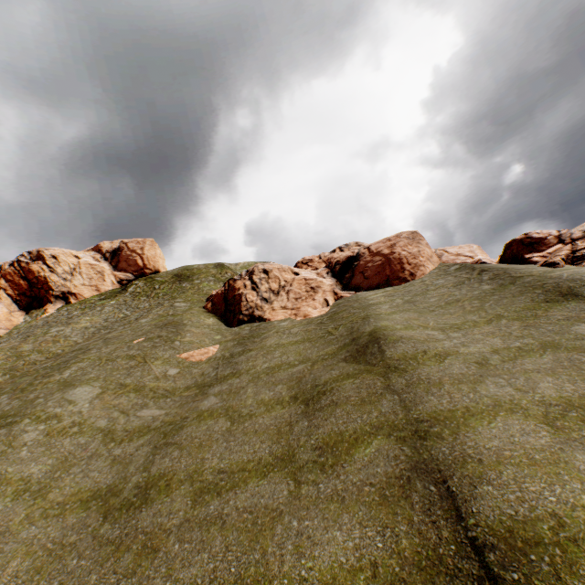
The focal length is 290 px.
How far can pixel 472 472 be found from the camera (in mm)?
5844

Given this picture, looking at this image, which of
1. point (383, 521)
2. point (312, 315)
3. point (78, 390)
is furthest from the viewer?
point (312, 315)

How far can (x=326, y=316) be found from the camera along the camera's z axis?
21.4m

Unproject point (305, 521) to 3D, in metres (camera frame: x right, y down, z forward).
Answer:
(0.29, 4.98, 6.36)

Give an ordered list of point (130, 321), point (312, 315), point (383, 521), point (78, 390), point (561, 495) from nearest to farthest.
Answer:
1. point (561, 495)
2. point (383, 521)
3. point (78, 390)
4. point (312, 315)
5. point (130, 321)

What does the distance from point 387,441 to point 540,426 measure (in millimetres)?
3347

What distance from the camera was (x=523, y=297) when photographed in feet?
45.5

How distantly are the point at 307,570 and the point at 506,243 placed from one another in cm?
2876

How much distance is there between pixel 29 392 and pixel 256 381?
14738 mm

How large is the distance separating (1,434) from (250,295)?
19148 millimetres

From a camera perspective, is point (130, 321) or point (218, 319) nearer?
point (218, 319)

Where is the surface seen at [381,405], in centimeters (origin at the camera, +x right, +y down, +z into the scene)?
(274, 346, 898)

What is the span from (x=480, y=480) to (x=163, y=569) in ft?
23.0

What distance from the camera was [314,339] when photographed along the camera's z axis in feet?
57.5

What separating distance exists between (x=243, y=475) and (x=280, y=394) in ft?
13.6

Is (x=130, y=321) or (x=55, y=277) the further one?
(x=55, y=277)

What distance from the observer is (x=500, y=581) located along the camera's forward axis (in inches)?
164

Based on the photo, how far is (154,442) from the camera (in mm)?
11641

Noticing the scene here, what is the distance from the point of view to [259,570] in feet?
18.6

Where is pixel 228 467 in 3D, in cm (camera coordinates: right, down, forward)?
(-197, 535, 894)

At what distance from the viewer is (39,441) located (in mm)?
12773

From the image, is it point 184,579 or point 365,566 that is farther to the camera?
point 184,579

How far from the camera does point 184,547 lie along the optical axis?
683 cm
